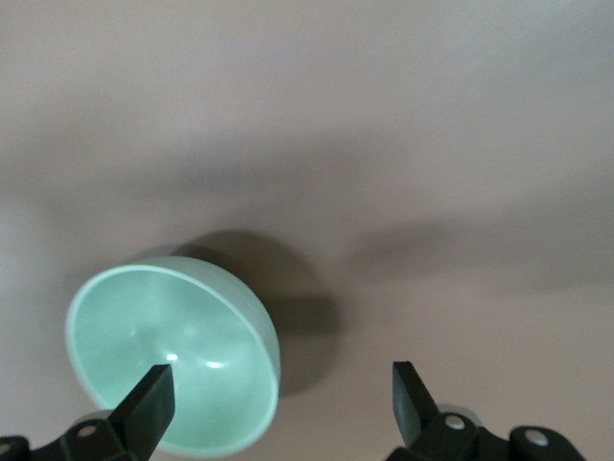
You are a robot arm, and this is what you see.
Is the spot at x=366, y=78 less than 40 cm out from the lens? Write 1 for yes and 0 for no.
1
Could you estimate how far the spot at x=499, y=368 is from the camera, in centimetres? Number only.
23.1
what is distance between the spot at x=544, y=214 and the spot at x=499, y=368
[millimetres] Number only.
101
